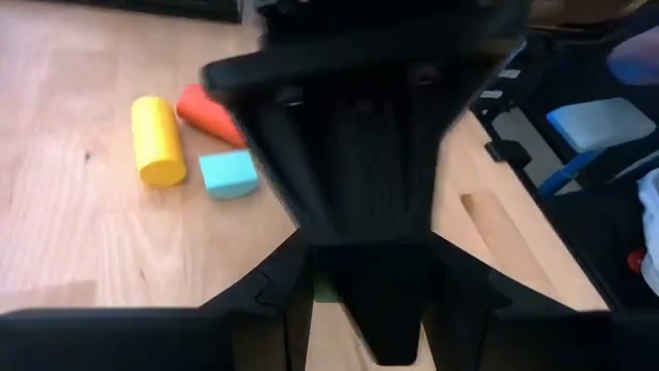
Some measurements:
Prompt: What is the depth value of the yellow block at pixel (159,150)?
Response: roughly 21.6 cm

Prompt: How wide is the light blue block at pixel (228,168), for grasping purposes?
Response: roughly 3.5 cm

